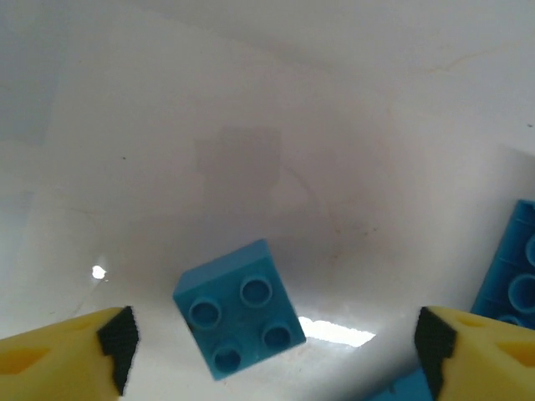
> If the small blue brick at (238, 319) shifted slightly right in the frame, would the horizontal distance between the small blue brick at (238, 319) and the longer blue brick at (510, 267) shrink?
a) no
b) yes
b
> If a divider were set up midway between the longer blue brick at (510, 267) and the small blue brick at (238, 319), which compartment would the small blue brick at (238, 319) end up in, from the camera's view: left or right?
a) right
b) left
b
